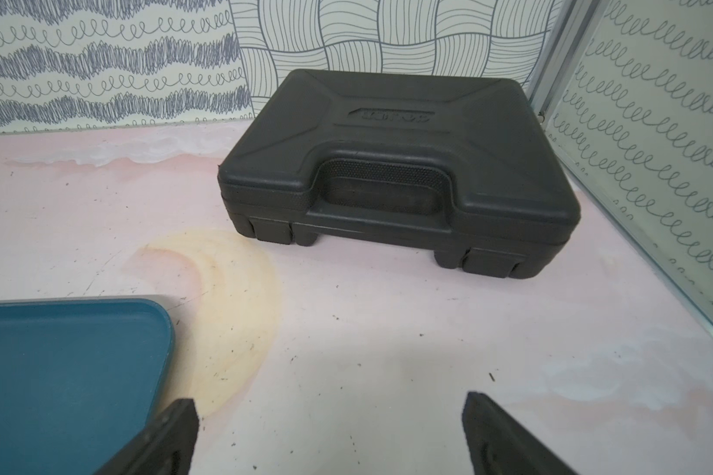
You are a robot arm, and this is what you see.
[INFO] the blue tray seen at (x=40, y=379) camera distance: 18 cm
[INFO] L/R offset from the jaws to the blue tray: 18 cm left
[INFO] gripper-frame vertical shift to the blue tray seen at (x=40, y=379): 6 cm down
